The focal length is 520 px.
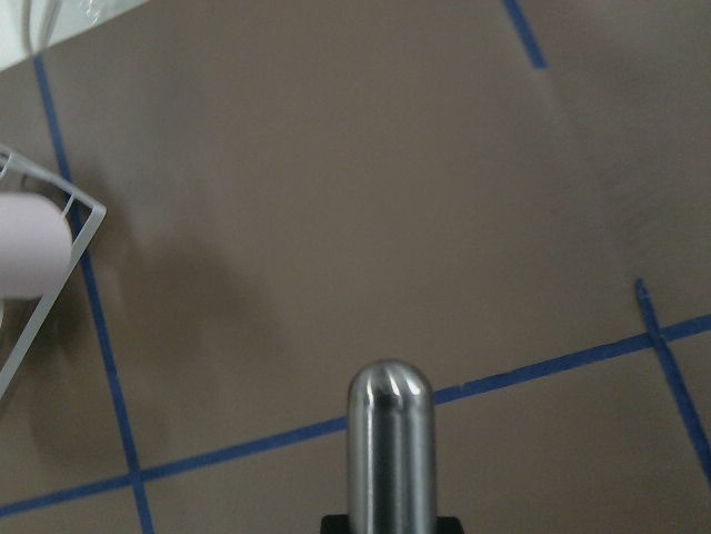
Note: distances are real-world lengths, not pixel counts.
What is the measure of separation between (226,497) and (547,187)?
33.6 cm

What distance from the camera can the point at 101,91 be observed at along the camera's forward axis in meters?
0.467

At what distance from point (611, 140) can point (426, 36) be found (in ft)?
0.529

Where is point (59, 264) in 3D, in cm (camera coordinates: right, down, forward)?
(-22.7, -0.4, 39.5)

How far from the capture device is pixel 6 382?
1.477 ft

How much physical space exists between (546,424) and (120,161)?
405 mm

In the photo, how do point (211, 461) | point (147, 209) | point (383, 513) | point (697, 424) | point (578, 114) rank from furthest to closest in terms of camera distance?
point (147, 209) → point (211, 461) → point (578, 114) → point (697, 424) → point (383, 513)

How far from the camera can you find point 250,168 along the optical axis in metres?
0.426

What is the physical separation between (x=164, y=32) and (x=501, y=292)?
36.7 cm

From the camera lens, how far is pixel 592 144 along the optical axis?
36.9cm

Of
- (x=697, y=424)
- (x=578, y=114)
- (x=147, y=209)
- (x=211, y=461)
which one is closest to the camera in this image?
(x=697, y=424)

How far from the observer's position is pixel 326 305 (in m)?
0.399

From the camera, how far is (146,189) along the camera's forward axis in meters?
0.445

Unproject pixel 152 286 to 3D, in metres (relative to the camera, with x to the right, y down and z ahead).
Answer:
(-0.170, 0.014, 0.433)

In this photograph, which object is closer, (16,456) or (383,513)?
(383,513)

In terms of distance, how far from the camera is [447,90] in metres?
0.397

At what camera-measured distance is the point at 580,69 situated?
377 millimetres

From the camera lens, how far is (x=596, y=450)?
347 millimetres

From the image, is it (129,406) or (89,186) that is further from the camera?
(89,186)

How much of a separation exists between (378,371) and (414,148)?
298 mm

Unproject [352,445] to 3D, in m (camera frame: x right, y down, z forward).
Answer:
(-0.001, 0.042, 0.124)

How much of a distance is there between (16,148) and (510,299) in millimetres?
464

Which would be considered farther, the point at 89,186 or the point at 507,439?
the point at 89,186
